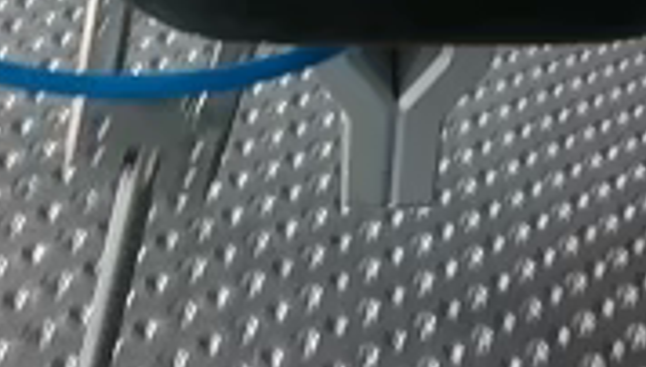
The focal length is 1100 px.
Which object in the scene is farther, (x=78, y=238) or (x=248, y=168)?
(x=248, y=168)

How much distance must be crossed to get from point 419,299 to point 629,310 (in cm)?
8.3

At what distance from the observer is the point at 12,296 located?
0.336 metres

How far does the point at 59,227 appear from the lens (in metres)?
0.362

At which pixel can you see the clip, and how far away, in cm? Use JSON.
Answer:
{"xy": [139, 125], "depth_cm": 21.7}

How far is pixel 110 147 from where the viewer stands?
0.221 m

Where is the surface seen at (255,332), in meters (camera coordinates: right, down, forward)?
(-0.021, 0.047, 0.354)

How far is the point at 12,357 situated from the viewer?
0.318m

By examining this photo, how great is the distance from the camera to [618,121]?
50.9 centimetres

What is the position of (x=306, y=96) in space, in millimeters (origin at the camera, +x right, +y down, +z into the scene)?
(-7, -36, 456)

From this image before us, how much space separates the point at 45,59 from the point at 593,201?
228 millimetres

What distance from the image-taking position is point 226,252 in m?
0.374

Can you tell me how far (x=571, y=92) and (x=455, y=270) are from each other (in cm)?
15.4

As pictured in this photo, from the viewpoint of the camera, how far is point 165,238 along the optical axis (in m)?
0.373

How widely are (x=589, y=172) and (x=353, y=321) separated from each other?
0.507 ft

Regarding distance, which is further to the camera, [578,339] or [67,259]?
[578,339]

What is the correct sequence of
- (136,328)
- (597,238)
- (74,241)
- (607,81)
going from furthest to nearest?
1. (607,81)
2. (597,238)
3. (74,241)
4. (136,328)

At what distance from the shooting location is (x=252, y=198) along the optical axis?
400mm
